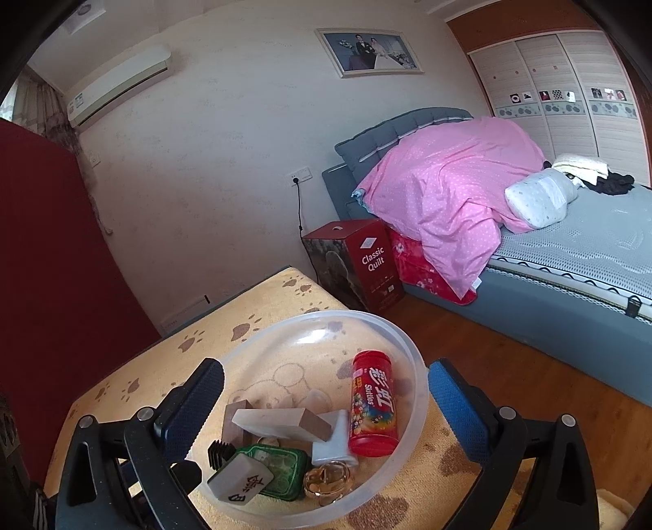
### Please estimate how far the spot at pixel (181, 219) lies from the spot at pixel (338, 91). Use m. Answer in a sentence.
Between the spot at pixel (181, 219) and the spot at pixel (338, 91), the distance is 1.49 m.

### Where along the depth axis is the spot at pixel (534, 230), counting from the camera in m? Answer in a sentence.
The camera is separated from the spot at pixel (534, 230) by 0.80 m.

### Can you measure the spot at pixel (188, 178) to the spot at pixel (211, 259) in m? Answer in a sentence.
The distance of the spot at pixel (188, 178) from the spot at pixel (211, 259) is about 0.56 m.

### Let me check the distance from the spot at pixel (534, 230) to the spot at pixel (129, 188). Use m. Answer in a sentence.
The direct distance between the spot at pixel (534, 230) and the spot at pixel (129, 188) works out to 2.22 m.

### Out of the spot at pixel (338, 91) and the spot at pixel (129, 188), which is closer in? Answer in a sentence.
Out of the spot at pixel (338, 91) and the spot at pixel (129, 188), closest to the camera is the spot at pixel (129, 188).

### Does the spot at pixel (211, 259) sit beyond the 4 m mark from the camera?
nope

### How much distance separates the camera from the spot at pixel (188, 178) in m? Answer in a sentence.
The camera is separated from the spot at pixel (188, 178) by 1.31 m.

